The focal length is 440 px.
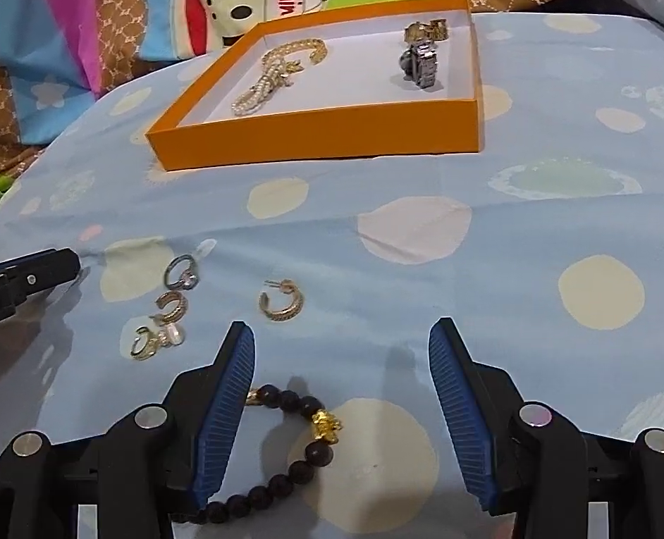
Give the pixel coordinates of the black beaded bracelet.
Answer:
[283, 456]

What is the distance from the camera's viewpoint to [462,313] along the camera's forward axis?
0.154 meters

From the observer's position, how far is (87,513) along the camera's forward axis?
0.133 metres

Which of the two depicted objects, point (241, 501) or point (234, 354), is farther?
point (241, 501)

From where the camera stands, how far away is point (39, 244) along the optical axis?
27.4cm

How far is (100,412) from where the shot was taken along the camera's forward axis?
0.166 metres

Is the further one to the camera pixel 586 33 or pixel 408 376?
pixel 586 33

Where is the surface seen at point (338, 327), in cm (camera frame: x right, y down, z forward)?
(0.2, 2.2, 16.5)

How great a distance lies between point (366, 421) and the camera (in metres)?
0.138

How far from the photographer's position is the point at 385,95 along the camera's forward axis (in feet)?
0.905

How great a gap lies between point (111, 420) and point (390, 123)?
0.193 metres

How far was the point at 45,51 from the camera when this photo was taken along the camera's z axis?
514mm

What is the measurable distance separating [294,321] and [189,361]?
0.048m

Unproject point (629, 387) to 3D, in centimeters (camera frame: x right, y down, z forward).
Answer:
(9.6, 4.1, 11.5)

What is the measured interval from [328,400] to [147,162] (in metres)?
0.241

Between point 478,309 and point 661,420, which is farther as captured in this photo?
point 478,309

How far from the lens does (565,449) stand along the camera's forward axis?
0.066 meters

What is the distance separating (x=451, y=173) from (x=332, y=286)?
0.273 feet
